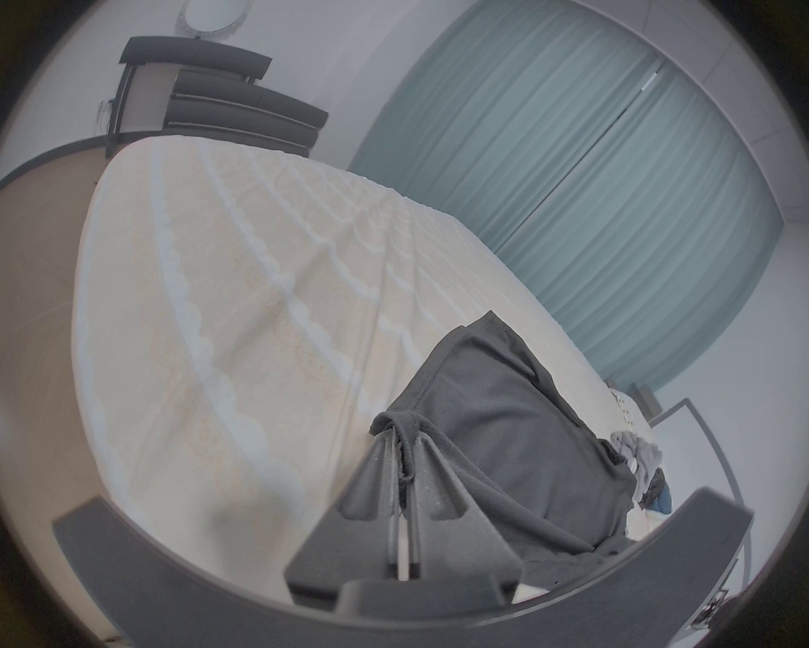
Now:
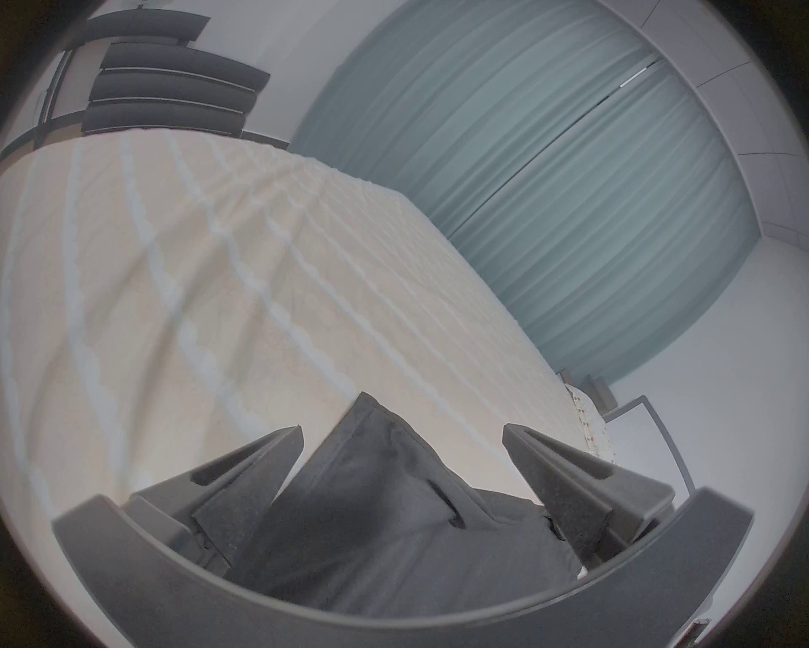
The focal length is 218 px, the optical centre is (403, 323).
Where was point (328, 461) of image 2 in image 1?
[465, 334]
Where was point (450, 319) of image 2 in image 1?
[507, 304]
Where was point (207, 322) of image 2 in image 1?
[396, 266]
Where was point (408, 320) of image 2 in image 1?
[483, 295]
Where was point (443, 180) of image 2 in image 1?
[487, 204]
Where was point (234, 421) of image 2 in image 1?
[422, 306]
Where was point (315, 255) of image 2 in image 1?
[427, 250]
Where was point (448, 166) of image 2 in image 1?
[491, 191]
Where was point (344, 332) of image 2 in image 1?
[454, 289]
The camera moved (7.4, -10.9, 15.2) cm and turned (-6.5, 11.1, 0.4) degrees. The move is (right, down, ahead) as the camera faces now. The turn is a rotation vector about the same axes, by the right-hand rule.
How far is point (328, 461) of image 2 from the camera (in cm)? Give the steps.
Match in image 1: (465, 334)
Lens distortion: too large to triangulate
Depth ≈ 12.6 cm
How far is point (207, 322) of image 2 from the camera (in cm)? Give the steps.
Match in image 1: (396, 266)
Lens distortion: too large to triangulate
Depth ≈ 12.3 cm
